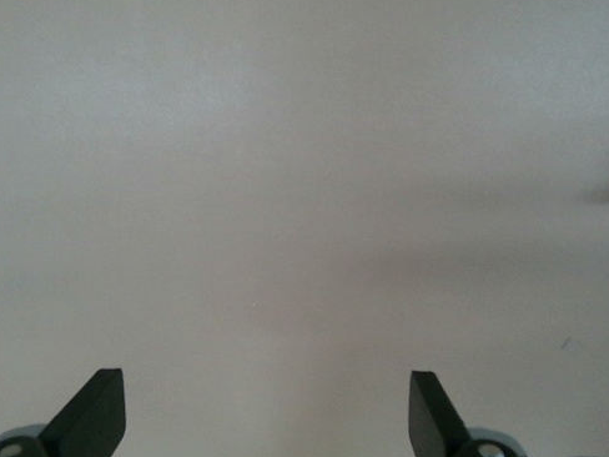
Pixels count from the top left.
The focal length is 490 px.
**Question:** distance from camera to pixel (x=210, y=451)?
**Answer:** 68.8 centimetres

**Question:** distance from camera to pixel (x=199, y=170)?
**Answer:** 60.7 centimetres

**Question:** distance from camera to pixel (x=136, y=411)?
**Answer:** 67.8 centimetres

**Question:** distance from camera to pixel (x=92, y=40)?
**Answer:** 57.7 centimetres

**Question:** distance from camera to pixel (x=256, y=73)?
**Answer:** 58.1 centimetres

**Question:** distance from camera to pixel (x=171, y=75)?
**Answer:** 58.3 centimetres

